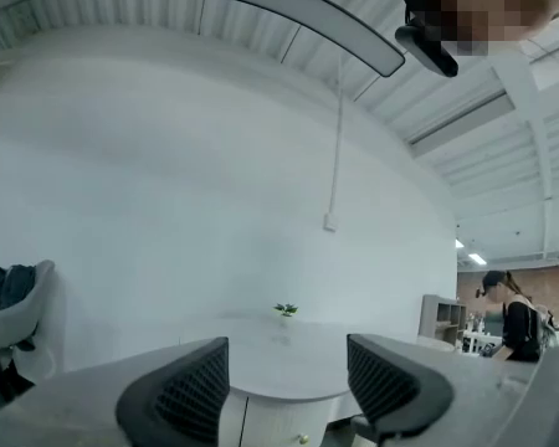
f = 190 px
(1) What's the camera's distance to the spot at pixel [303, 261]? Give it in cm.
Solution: 93.6 centimetres.
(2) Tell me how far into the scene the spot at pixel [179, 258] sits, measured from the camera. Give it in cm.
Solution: 73.2 centimetres.
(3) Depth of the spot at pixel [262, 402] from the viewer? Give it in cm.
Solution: 27.3 centimetres.
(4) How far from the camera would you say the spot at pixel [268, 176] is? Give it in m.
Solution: 0.975 metres.
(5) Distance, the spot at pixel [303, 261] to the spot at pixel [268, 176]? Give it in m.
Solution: 0.477 metres.
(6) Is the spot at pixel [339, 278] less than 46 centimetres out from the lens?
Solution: Nope.
